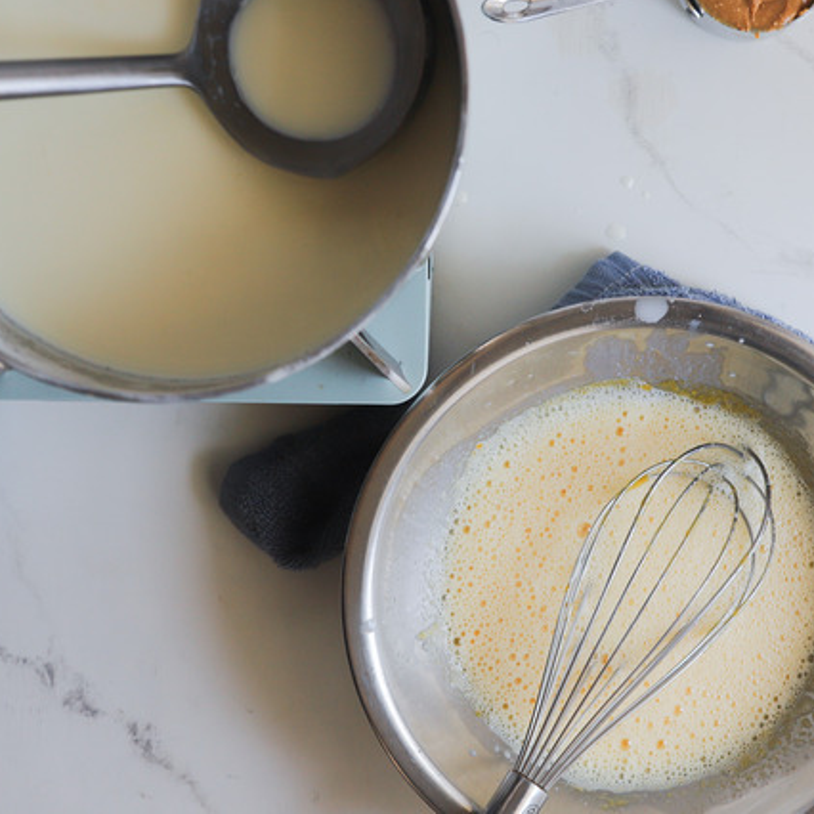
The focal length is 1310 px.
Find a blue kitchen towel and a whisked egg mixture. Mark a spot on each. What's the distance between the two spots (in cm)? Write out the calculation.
Blue kitchen towel: at (352, 442), depth ≈ 53.5 cm
Whisked egg mixture: at (545, 541), depth ≈ 53.6 cm
Offset across the image ≈ 8.9 cm
Depth offset = 53.6 - 53.5 = 0.1 cm
Total distance = √(offset across the image² + depth offset²) = √(8.9² + 0.1²) = 8.9 cm
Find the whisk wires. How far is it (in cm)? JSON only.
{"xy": [648, 597], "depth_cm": 53.6}
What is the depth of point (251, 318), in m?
0.411
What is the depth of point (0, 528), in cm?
55.0
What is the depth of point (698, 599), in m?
0.540
